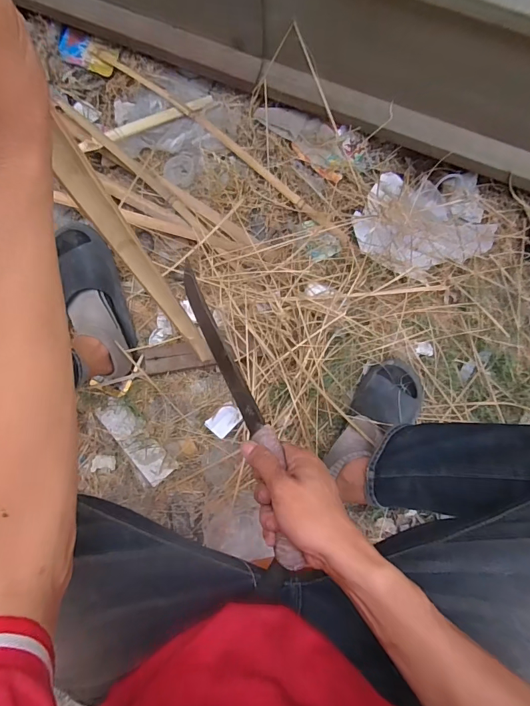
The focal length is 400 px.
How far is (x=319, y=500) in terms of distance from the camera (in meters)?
0.345

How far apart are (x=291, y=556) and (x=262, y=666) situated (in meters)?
0.100

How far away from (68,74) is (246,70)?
1.402 ft

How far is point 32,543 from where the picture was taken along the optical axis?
252 millimetres

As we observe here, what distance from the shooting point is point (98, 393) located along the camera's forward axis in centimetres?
78.5

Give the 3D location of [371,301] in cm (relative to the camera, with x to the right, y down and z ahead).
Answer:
(22.1, -10.7, 84.2)

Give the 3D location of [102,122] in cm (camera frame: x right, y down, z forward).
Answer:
(-37.3, -52.8, 91.7)

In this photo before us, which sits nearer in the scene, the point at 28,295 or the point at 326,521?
the point at 28,295

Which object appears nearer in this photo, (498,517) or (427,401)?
(498,517)

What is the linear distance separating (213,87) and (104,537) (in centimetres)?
96.7

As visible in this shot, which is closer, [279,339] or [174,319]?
[174,319]

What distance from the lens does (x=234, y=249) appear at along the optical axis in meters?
0.829

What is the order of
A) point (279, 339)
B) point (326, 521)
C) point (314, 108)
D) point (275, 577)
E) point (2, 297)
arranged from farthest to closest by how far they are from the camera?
point (314, 108) → point (279, 339) → point (275, 577) → point (326, 521) → point (2, 297)

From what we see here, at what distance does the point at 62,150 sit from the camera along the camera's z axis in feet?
0.869

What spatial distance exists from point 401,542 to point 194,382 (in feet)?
1.612

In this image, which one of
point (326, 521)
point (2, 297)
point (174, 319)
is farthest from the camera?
point (174, 319)

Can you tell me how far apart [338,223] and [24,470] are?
0.767 meters

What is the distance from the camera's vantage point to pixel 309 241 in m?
0.862

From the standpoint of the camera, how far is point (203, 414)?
0.789 meters

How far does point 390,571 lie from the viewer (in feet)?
1.074

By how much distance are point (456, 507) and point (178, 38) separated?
1.038 m

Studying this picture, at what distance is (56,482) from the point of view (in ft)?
0.848

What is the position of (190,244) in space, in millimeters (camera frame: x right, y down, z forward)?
(-160, -230, 847)
